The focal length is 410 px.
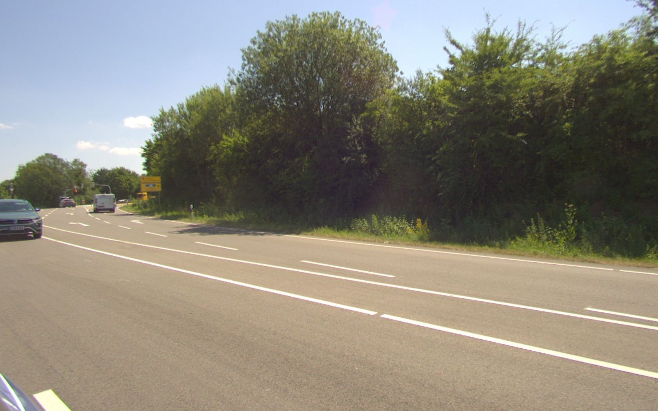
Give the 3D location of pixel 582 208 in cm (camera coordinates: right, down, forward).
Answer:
(849, 10, 1354)

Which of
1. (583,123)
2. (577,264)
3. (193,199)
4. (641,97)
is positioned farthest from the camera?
(193,199)

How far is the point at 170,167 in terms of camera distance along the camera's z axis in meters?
45.6

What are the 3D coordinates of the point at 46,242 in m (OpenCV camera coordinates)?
(-10.83, 1.38, 16.02)

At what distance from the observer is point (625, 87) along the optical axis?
38.0 ft

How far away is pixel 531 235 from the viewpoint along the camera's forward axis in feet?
43.3

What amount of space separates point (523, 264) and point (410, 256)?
2.68m

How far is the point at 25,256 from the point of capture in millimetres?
11901

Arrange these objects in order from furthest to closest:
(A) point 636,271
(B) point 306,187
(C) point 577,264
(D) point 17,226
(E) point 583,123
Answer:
(B) point 306,187 → (D) point 17,226 → (E) point 583,123 → (C) point 577,264 → (A) point 636,271

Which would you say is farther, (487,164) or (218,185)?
(218,185)

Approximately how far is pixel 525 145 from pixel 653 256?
6.45 metres

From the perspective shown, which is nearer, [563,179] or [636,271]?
[636,271]

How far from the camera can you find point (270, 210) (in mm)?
26142

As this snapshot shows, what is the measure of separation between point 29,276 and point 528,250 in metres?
12.1

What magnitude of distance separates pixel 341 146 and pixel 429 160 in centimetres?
461

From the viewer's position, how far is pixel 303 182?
25246mm

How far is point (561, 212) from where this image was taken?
13.8m

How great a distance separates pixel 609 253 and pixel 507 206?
516cm

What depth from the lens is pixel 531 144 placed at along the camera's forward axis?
1656cm

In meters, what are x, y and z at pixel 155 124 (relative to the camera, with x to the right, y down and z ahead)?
(-17.56, -8.03, 41.63)

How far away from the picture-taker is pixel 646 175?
1259 cm

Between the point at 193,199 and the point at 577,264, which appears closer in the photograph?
the point at 577,264

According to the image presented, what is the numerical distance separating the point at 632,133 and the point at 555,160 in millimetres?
2661
